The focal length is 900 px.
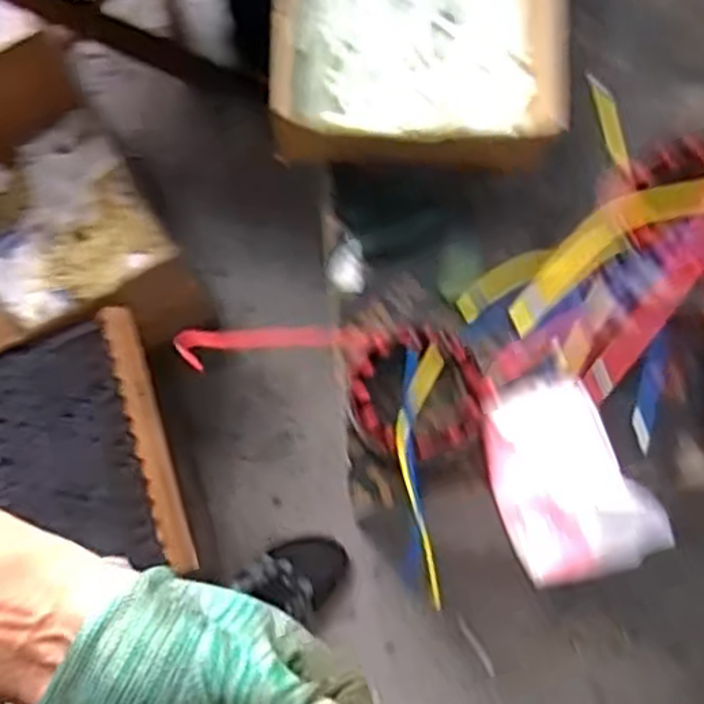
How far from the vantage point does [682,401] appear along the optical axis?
771mm

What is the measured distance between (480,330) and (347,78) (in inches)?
10.61

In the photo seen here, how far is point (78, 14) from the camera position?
4.030ft

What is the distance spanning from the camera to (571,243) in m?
0.646

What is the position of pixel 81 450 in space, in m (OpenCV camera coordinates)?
(-0.312, 0.112, 1.023)

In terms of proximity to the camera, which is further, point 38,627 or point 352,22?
point 352,22

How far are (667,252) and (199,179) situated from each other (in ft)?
3.300

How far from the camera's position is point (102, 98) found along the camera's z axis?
4.880 feet

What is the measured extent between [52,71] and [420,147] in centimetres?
66.1

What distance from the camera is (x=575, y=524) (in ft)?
2.354

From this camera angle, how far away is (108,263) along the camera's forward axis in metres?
1.278

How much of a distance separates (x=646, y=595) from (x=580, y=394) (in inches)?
24.20

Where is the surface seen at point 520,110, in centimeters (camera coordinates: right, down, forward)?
(15.3, -22.1, 81.6)

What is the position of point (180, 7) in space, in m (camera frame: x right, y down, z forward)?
(-0.292, -0.587, 1.485)

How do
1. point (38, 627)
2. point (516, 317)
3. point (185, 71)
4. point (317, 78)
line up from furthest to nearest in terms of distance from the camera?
point (185, 71) → point (317, 78) → point (516, 317) → point (38, 627)

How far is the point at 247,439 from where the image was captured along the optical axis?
133.4 centimetres

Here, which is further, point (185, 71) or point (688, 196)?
point (185, 71)

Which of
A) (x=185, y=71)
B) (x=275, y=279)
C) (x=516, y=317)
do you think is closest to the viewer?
(x=516, y=317)

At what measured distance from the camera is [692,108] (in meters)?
0.840

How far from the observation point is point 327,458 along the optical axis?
4.190ft

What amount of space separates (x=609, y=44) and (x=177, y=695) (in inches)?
29.93

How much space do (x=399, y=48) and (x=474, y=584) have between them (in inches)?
28.94

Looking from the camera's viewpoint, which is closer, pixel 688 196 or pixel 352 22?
pixel 688 196
